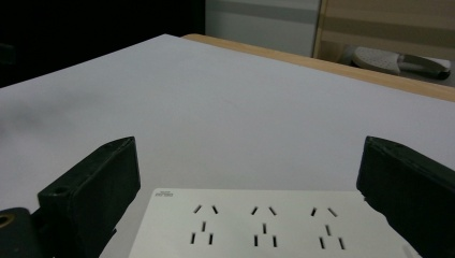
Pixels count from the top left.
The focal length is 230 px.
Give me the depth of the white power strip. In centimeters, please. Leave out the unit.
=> 17.3
